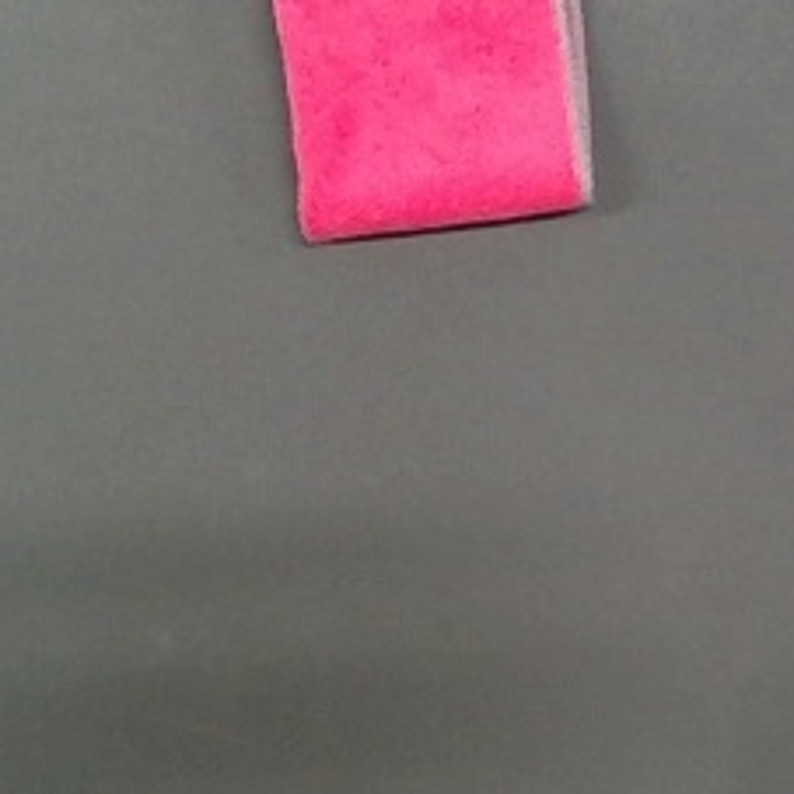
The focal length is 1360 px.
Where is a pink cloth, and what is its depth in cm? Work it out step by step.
Position in the image: (431, 40)
Endpoints: (288, 93), (583, 59)
Apparent size = √((583 - 288)² + (93 - 59)²) = 297 px
True size ≈ 12.2 cm
Depth = focal length · true size / apparent size = 1360 · 12.2 / 297 = 55.9 cm
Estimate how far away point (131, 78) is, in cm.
57.1
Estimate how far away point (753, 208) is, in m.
0.574
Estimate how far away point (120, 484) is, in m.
0.600
